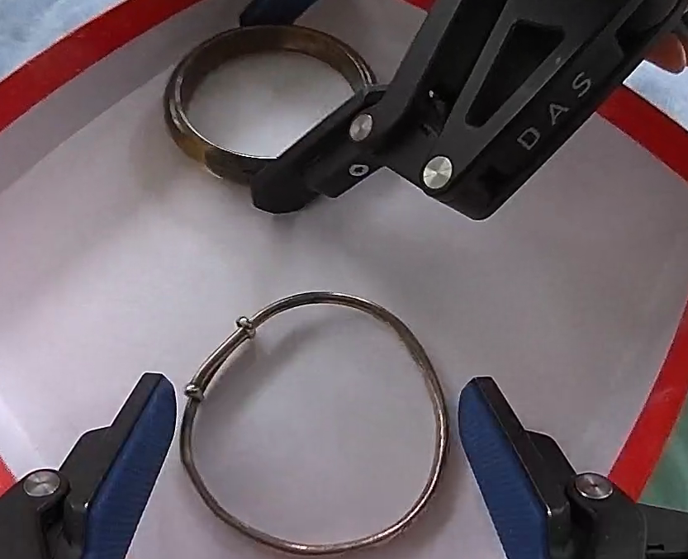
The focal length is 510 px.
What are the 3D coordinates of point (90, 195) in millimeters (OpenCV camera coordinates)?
(-81, -26, 147)

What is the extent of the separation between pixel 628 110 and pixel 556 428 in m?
0.107

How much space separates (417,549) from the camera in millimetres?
111

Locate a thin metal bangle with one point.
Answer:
(437, 415)

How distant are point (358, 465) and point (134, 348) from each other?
0.217 feet

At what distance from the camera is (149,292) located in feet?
0.445

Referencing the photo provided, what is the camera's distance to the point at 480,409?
10.5cm

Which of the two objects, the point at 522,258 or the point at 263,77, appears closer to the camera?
the point at 522,258

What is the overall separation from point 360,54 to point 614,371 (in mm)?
144

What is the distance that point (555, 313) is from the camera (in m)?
0.144

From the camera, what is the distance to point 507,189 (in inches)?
4.07

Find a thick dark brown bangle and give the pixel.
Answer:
[182,93]

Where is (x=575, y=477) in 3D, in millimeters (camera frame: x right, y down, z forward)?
(41, 36, 79)

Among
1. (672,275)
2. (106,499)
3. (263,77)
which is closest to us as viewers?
(106,499)

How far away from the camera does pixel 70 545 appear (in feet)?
0.206

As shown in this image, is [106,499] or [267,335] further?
[267,335]

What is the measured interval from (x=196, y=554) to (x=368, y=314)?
7.8cm

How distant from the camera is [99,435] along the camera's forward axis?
8.7cm

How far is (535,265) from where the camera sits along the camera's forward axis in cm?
15.1
